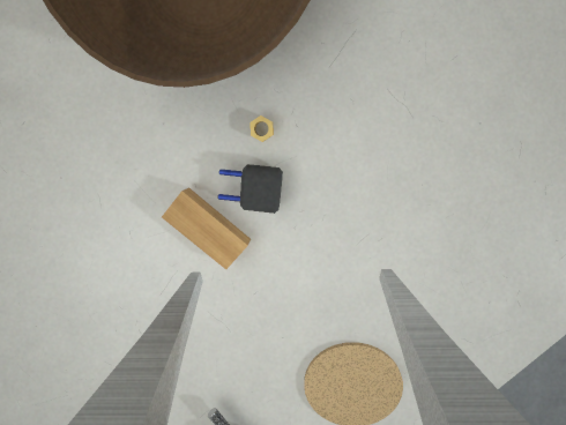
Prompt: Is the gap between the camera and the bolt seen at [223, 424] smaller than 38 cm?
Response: Yes.

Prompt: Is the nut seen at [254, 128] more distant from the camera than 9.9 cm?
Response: Yes.

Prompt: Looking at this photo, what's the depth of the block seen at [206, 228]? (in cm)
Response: 23.6 cm.

